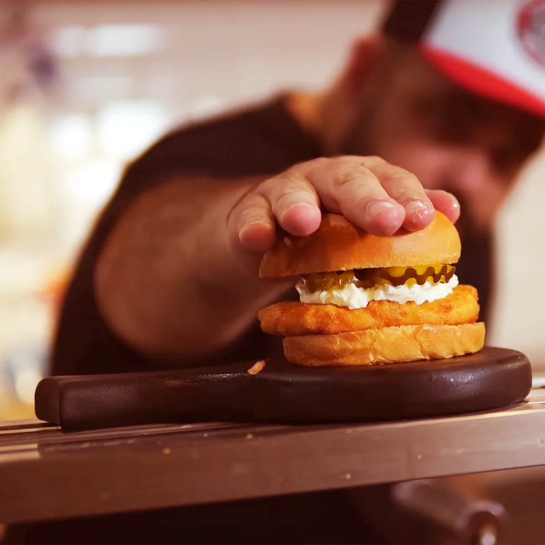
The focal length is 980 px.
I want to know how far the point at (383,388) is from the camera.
around 0.46 meters
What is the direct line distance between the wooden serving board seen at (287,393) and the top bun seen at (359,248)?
around 0.08 meters
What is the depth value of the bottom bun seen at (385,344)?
around 0.49 meters
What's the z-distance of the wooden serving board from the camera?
around 0.48 meters
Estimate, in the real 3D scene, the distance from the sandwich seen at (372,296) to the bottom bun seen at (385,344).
around 0.03 meters
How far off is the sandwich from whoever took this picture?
around 0.51 meters
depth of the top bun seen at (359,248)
around 0.49 meters
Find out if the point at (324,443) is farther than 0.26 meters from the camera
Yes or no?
yes
